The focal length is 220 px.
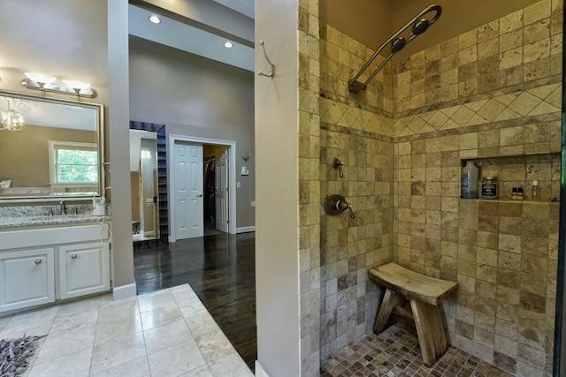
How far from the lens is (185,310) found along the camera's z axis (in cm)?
202

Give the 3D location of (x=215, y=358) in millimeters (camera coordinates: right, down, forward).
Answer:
(-447, 1121, 1477)

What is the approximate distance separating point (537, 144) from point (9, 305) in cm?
395

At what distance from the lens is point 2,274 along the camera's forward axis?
1.88 m

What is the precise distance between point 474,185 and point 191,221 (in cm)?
444

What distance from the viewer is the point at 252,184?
519cm

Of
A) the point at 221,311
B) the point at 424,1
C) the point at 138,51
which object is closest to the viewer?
the point at 424,1

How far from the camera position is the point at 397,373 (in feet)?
4.32

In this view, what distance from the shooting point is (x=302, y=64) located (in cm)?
104

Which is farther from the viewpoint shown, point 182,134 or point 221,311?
point 182,134

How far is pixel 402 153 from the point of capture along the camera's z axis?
1762mm

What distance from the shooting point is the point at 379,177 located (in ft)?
5.56

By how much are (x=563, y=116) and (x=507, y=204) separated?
3.42ft

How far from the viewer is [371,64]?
1.63 m

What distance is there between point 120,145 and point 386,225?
251cm

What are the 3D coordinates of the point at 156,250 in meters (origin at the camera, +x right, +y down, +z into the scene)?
(-2.13, 1.05, 3.79)

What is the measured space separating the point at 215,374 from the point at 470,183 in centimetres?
200

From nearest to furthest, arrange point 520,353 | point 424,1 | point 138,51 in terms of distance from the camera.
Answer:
point 520,353 → point 424,1 → point 138,51

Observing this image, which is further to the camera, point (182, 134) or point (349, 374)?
point (182, 134)

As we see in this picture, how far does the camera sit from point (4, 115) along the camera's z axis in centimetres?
218

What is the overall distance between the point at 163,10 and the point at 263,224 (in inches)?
108

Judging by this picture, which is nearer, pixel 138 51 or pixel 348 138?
pixel 348 138

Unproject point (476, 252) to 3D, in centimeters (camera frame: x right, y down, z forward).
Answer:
(123, 41, 143)
